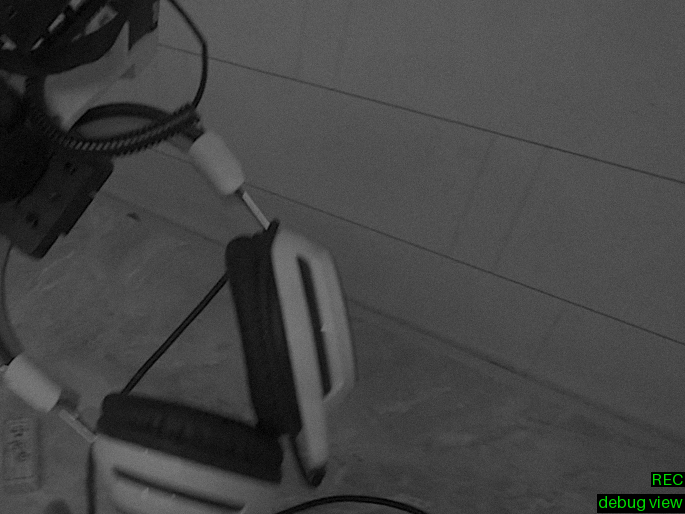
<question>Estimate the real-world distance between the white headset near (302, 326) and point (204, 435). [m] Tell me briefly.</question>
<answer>It's about 0.067 metres.</answer>
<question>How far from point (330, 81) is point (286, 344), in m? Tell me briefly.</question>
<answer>approx 0.358 metres</answer>
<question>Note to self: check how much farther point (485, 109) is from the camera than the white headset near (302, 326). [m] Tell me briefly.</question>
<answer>Just about 0.276 metres.</answer>
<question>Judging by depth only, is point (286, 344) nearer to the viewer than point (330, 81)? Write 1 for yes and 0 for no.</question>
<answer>1</answer>
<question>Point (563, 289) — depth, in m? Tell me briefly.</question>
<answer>The camera is 0.646 metres from point (563, 289).</answer>
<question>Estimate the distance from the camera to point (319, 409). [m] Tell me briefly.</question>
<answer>Its depth is about 0.314 metres.</answer>
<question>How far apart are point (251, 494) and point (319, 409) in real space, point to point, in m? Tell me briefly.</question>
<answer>roughly 0.050 metres</answer>
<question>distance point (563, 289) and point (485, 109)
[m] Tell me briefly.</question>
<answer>Approximately 0.166 metres.</answer>
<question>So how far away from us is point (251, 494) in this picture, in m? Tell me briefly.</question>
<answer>I'd say 0.302 metres.</answer>
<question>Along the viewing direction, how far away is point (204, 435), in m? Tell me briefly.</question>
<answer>Point (204, 435) sits about 0.292 metres away.</answer>
